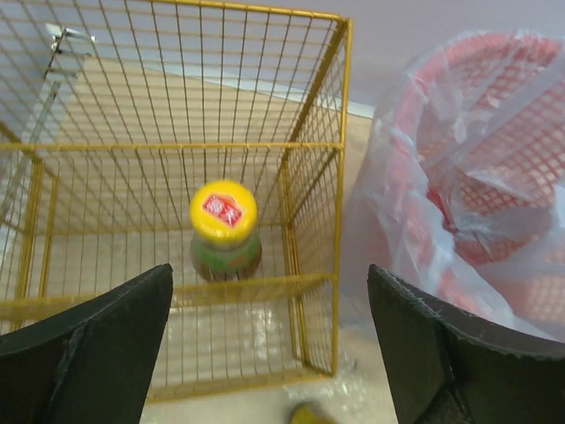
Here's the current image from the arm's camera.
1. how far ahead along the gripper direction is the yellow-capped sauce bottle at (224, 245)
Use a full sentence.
Along the gripper's pointing direction, the yellow-capped sauce bottle at (224, 245) lies ahead of the fingertips by 2.7cm.
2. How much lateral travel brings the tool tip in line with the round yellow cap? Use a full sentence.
To be in line with the round yellow cap, the fingertips should slide 2.5cm left.
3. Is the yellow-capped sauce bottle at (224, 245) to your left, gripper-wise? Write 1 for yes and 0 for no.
1
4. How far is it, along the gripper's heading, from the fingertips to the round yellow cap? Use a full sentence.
Projected onto the approach axis, the distance from the fingertips to the round yellow cap comes to 3.9cm.
